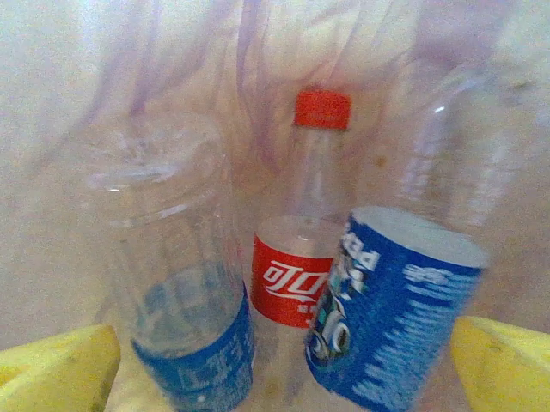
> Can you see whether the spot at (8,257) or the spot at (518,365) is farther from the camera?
spot at (8,257)
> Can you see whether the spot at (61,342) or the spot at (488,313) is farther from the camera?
spot at (488,313)
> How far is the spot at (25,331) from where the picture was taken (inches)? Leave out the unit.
11.8
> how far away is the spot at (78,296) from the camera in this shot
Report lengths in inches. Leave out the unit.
12.0
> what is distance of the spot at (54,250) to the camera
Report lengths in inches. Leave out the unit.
12.2
